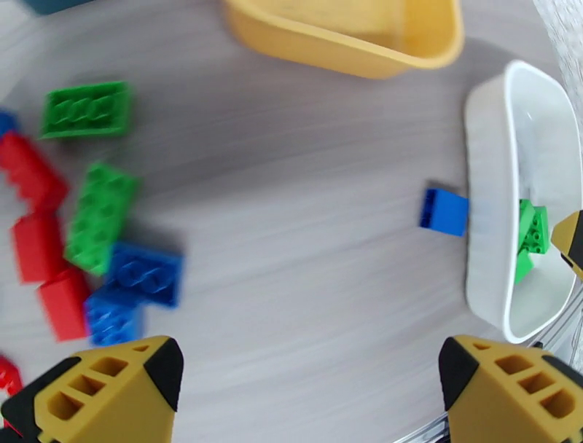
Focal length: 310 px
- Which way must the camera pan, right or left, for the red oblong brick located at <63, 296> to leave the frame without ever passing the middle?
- right
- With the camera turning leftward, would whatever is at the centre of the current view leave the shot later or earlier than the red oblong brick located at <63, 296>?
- earlier
